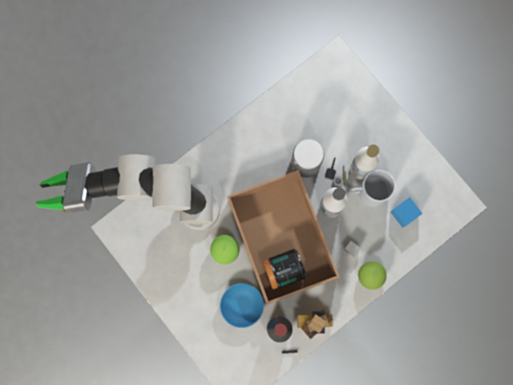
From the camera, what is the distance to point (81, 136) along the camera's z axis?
9.650ft

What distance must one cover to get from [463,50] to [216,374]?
1.758 meters

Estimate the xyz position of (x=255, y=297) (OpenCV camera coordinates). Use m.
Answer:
(-0.003, 0.280, 1.964)

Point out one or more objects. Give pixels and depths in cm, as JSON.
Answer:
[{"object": "cube", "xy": [317, 323], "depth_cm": 183.6}, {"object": "bottle", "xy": [333, 202], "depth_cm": 183.8}]

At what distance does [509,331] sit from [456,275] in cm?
28.6

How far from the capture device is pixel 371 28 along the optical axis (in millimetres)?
3008

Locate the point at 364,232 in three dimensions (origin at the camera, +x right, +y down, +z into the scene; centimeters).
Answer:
(29.1, 10.7, 200.1)

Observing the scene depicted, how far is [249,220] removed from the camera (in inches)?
78.91

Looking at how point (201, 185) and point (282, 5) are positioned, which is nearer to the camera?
point (201, 185)

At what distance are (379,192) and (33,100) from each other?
1598mm

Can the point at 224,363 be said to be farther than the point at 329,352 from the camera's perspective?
No

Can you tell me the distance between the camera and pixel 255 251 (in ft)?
6.533

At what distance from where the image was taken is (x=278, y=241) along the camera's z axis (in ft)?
6.546

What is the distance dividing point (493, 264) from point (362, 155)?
1243 millimetres

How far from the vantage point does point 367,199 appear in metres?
1.941

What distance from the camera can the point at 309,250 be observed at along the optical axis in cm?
199.1

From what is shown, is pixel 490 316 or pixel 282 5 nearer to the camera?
pixel 490 316

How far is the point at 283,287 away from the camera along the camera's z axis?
1.975m
